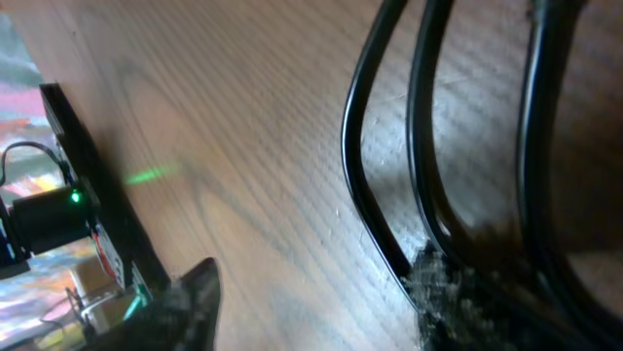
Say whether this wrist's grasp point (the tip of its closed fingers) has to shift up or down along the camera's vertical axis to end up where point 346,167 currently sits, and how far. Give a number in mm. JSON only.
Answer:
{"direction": "up", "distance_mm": 37}

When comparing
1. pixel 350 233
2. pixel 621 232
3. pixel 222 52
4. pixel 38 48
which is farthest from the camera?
pixel 38 48

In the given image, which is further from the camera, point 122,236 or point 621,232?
point 122,236

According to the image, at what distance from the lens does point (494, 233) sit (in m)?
0.077

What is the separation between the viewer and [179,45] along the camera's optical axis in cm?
16.0

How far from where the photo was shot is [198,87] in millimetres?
159

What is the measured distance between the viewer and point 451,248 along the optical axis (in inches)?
3.37

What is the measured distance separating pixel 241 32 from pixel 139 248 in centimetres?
27.5

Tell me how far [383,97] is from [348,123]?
0.56 inches

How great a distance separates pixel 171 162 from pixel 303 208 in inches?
4.92

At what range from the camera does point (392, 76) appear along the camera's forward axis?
8.4 centimetres

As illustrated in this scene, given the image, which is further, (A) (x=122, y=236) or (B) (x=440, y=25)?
(A) (x=122, y=236)

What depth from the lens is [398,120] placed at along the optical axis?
0.285ft

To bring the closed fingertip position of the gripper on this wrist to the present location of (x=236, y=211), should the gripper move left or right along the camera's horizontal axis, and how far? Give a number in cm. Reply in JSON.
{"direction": "left", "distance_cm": 3.8}

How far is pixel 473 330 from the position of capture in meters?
0.072

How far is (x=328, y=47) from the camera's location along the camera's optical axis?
96 mm

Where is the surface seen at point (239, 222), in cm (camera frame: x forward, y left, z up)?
(16.7, 3.6, -2.6)

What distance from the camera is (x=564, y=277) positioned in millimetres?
67

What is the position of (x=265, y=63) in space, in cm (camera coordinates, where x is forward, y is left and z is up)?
(11.9, 1.6, 4.1)

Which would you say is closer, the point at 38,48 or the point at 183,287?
the point at 183,287

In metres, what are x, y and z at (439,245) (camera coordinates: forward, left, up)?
(0.086, -0.036, -0.019)

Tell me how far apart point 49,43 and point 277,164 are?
1.395 ft

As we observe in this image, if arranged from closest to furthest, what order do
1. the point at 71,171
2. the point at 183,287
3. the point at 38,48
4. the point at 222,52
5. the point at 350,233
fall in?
the point at 183,287
the point at 350,233
the point at 222,52
the point at 71,171
the point at 38,48

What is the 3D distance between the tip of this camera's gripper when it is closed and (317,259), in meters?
0.035

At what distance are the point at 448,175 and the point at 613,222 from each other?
32 millimetres

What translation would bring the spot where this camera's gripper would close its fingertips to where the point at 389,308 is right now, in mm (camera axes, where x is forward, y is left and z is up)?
(14, -28, -12)
